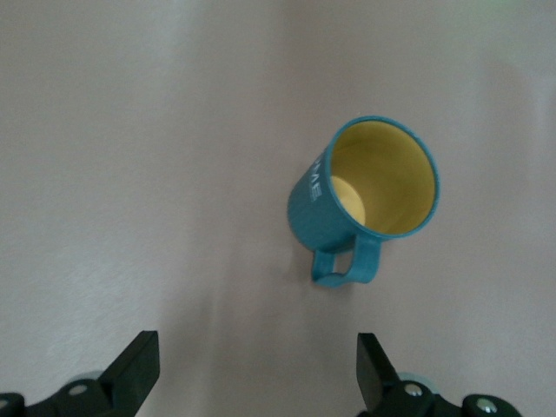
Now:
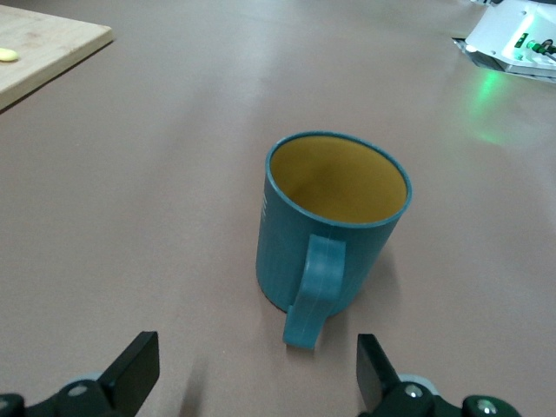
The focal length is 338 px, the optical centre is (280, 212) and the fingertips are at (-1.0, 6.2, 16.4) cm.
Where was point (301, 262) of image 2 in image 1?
[339, 242]
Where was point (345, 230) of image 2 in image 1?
[381, 238]
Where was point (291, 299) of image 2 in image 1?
[320, 250]
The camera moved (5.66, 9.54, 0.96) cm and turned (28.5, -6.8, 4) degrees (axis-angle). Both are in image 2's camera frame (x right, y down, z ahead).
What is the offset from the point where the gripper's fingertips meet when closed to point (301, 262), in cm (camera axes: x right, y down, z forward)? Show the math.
Match in image 1: (339, 242)
Lens distortion: small
Corrected for the turn = (339, 242) rotated by (-28.5, 6.8, -4) degrees = (408, 434)
Parallax in y = 434 − 262 = 172 px
Pixels from centre = 434 − 212 = 222 px
Depth = (focal length × move down − pixels from centre × move ahead) ÷ parallax = (338 × 9.54 − 222 × 0.96) ÷ 172 = (3224.52 − 213.12) ÷ 172 = 3011.4 ÷ 172 = 17.5 cm
Right of the camera = (x − centre x) × depth ÷ focal length = (301 − 280) × 17.5 ÷ 338 = 1.1 cm
Down from the camera = (y − centre y) × depth ÷ focal length = (262 − 212) × 17.5 ÷ 338 = 2.6 cm
Offset = (right, down, depth) − fingertips = (1.1, 2.6, 17.5) − (-1.0, 6.2, 16.4) = (2.1, -3.6, 1.1) cm
Would closing now pinch that exact spot? no
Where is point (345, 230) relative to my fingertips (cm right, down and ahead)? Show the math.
Match in image 1: (381, 238)
Lens distortion: small
Corrected for the turn = (381, 238) rotated by (-28.5, 6.8, -4) degrees = (460, 426)
Parallax in y = 426 − 230 = 196 px
Pixels from centre = 426 − 212 = 214 px
Depth = (focal length × move down − pixels from centre × move ahead) ÷ parallax = (338 × 9.54 − 214 × 0.96) ÷ 196 = (3224.52 − 205.44) ÷ 196 = 3019.08 ÷ 196 = 15.4 cm
Right of the camera = (x − centre x) × depth ÷ focal length = (345 − 280) × 15.4 ÷ 338 = 3.0 cm
Down from the camera = (y − centre y) × depth ÷ focal length = (230 − 212) × 15.4 ÷ 338 = 0.8 cm
Offset = (right, down, depth) − fingertips = (3.0, 0.8, 15.4) − (-1.0, 6.2, 16.4) = (4.0, -5.4, -1.0) cm
Would closing now pinch that exact spot? no
